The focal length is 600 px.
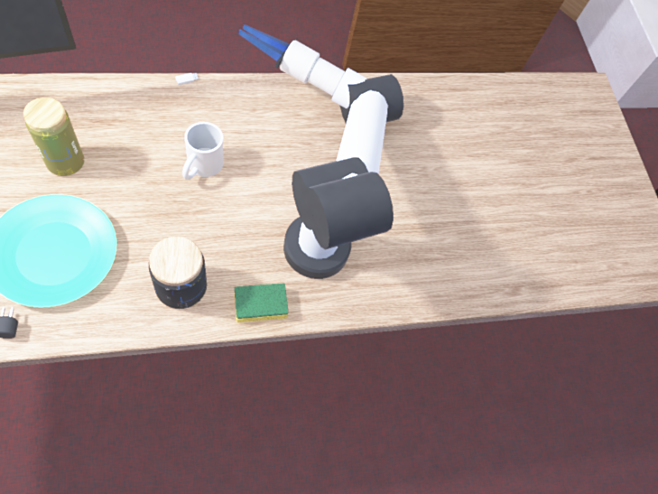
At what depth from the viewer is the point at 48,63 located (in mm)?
2143

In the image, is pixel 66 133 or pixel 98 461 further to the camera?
pixel 98 461

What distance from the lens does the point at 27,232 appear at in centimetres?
101.4

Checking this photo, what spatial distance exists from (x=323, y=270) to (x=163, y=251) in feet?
0.878

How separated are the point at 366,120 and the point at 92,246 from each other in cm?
50.9

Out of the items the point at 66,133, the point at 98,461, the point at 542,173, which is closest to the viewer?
the point at 66,133

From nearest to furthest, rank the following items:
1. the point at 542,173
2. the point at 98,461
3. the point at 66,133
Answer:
the point at 66,133, the point at 542,173, the point at 98,461

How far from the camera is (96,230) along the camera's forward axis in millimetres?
1026

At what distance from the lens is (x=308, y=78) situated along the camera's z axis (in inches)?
45.90

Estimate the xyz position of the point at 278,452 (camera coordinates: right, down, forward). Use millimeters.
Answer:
(-141, 573, 1678)

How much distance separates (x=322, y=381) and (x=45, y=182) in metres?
1.004

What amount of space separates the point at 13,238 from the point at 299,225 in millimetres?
472

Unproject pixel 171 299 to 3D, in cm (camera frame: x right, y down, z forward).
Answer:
(-25.0, 8.3, 95.5)

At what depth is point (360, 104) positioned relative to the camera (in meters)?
1.093

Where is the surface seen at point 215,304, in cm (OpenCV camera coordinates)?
(-19.1, 9.7, 101.1)

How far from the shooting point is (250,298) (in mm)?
997

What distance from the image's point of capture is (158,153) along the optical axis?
3.685 feet

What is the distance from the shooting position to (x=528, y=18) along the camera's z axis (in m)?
2.193

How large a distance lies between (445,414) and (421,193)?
0.884 meters

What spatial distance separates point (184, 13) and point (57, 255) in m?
1.621

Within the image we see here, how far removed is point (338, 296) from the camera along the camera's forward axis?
1.049 metres
